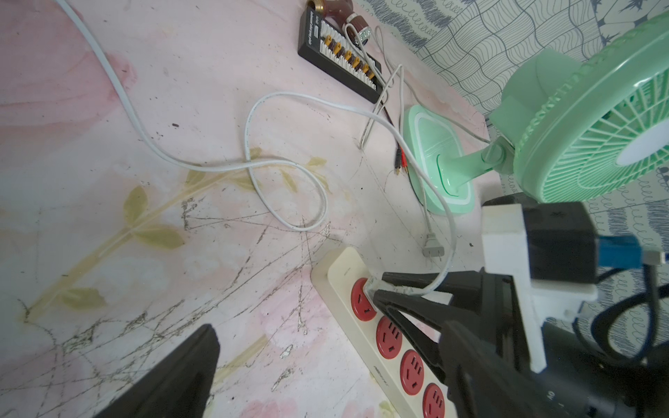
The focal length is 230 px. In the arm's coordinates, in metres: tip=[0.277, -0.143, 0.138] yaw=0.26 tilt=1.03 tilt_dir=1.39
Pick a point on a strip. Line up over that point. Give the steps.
Strip: at (338, 274)
Spot straight below the gripper: (241, 325)
Error right in the picture ≈ 0.073 m
Error up in the picture ≈ 0.038 m
Picture right, in the arm's axes = (cos(yaw), sin(yaw)) = (cos(0.26), sin(0.26)) = (0.966, 0.257)
Picture up, in the arm's axes = (-sin(yaw), cos(yaw)) = (-0.257, 0.966)
Move = error right × picture right + error up × picture up = 0.073 × (0.966, 0.257) + 0.038 × (-0.257, 0.966) = (0.061, 0.055) m
Goal = tip + move = (0.277, -0.143) + (0.061, 0.055) = (0.338, -0.088) m
Length of the move = √(0.061² + 0.055²) = 0.082 m
Lined up before moving (within 0.02 m)? 0.082 ≥ 0.02, so no
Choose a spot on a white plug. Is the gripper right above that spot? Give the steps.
White plug: at (374, 289)
Spot straight below the gripper: (241, 325)
Error right in the picture ≈ 0.101 m
Error up in the picture ≈ 0.026 m
Picture right, in the arm's axes = (cos(yaw), sin(yaw)) = (cos(0.26), sin(0.26)) = (0.966, 0.257)
Picture up, in the arm's axes = (-sin(yaw), cos(yaw)) = (-0.257, 0.966)
Move = error right × picture right + error up × picture up = 0.101 × (0.966, 0.257) + 0.026 × (-0.257, 0.966) = (0.091, 0.051) m
Goal = tip + move = (0.277, -0.143) + (0.091, 0.051) = (0.368, -0.092) m
Length of the move = √(0.091² + 0.051²) = 0.104 m
Lined up (within 0.02 m)? 0.104 ≥ 0.02, so no
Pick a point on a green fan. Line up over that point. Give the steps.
Green fan: at (579, 126)
Spot straight below the gripper: (241, 325)
Error right in the picture ≈ 0.240 m
Error up in the picture ≈ 0.162 m
Picture right, in the arm's axes = (cos(yaw), sin(yaw)) = (cos(0.26), sin(0.26)) = (0.966, 0.257)
Picture up, in the arm's axes = (-sin(yaw), cos(yaw)) = (-0.257, 0.966)
Move = error right × picture right + error up × picture up = 0.240 × (0.966, 0.257) + 0.162 × (-0.257, 0.966) = (0.190, 0.218) m
Goal = tip + move = (0.277, -0.143) + (0.190, 0.218) = (0.467, 0.075) m
Length of the move = √(0.190² + 0.218²) = 0.289 m
Lined up before moving (within 0.02 m)? 0.289 ≥ 0.02, so no
